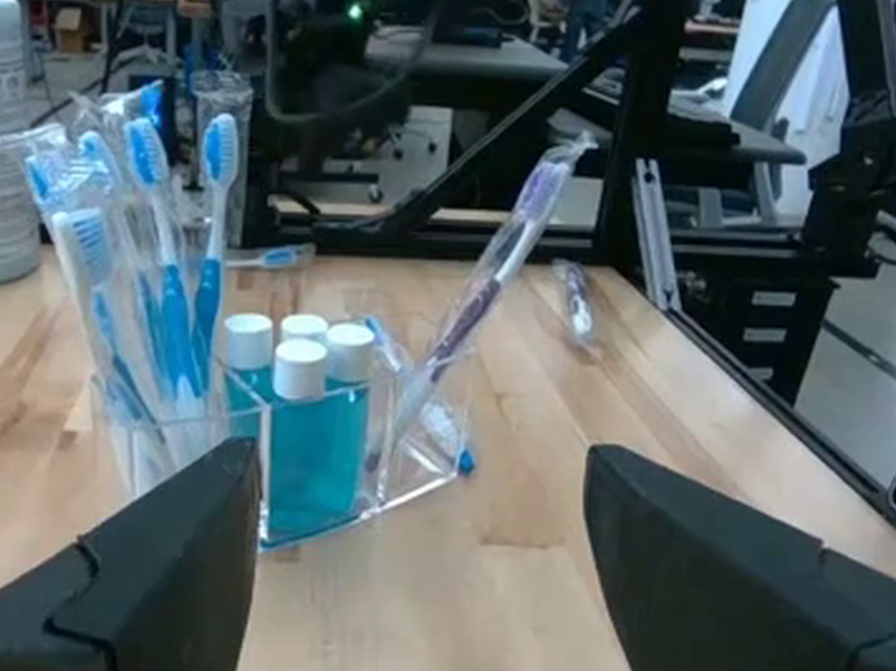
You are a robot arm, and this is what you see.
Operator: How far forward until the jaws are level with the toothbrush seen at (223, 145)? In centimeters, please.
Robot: about 26.6 cm
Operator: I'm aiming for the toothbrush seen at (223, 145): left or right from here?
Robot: left
